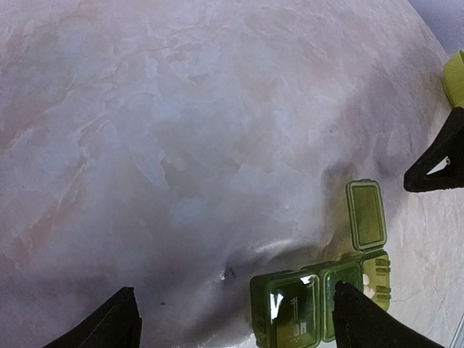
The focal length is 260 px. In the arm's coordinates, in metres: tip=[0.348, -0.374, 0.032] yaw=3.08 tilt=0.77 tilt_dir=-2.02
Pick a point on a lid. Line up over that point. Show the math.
Lid: pixel (363, 192)
Where the gripper would land: (219, 290)
Offset right in the image ≈ 0.082 m
Offset up in the image ≈ 0.048 m
Image right, in the arm's axes = (cos(yaw), sin(yaw)) = (cos(3.08), sin(3.08)) = (-0.998, 0.062)
Image up, in the arm's axes = (-sin(yaw), cos(yaw)) = (-0.062, -0.998)
Move = offset right × image right + offset up × image up = 0.082 × (-0.998, 0.062) + 0.048 × (-0.062, -0.998) = (-0.085, -0.043) m
New position = tip + move = (0.348, -0.374) + (-0.085, -0.043) = (0.263, -0.417) m
Distance to move = √((-0.085)² + (-0.043)²) = 0.095 m
Lined up to begin with (within 0.02 m)? 0.095 ≥ 0.02, so no
